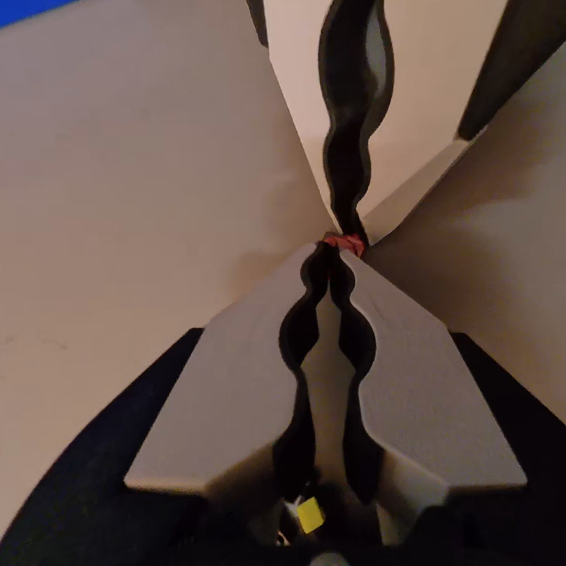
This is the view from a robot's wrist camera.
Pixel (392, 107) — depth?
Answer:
9.7cm
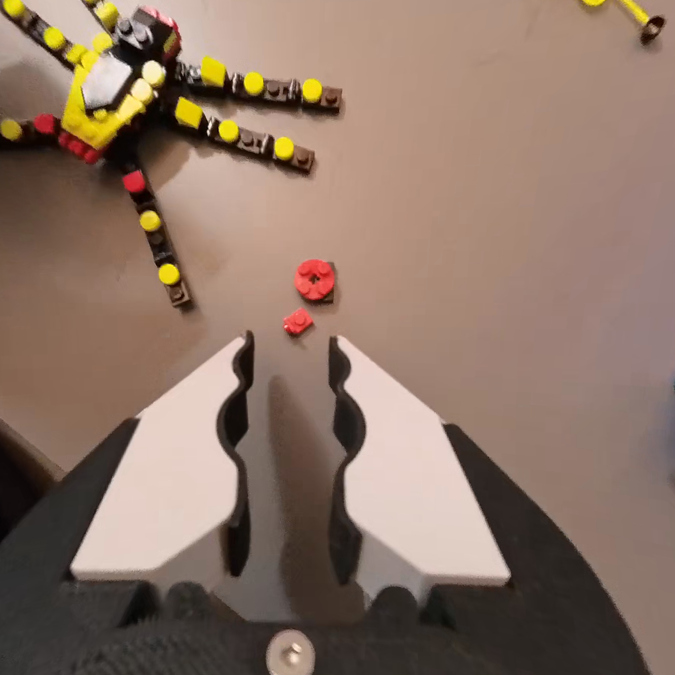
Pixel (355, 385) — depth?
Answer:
10.6cm
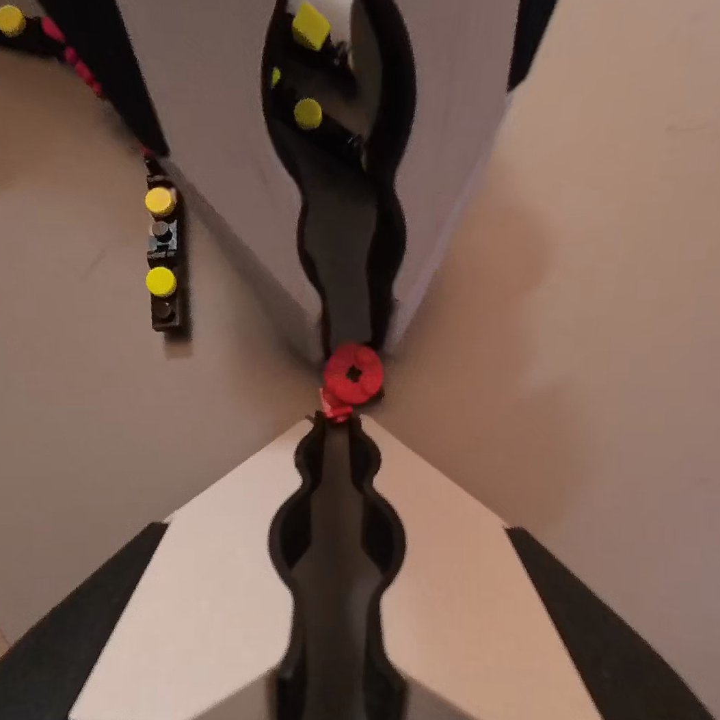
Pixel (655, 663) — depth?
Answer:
6.6cm
